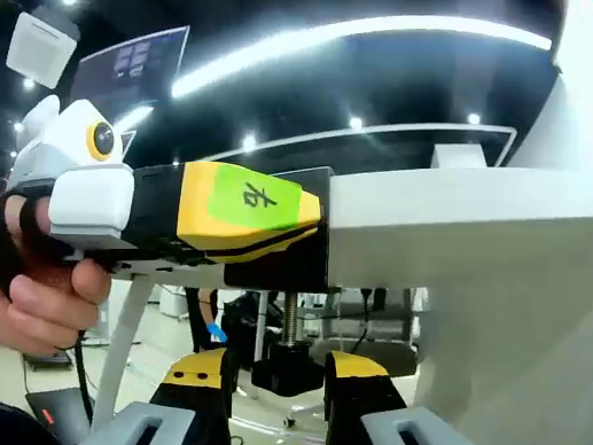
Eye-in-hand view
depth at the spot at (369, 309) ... 0.65 metres
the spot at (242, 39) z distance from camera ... 1.92 metres
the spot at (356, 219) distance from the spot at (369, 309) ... 0.64 metres
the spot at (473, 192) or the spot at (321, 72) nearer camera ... the spot at (473, 192)
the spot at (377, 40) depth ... 1.89 metres
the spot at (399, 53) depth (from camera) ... 1.99 metres
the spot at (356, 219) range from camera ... 0.10 metres
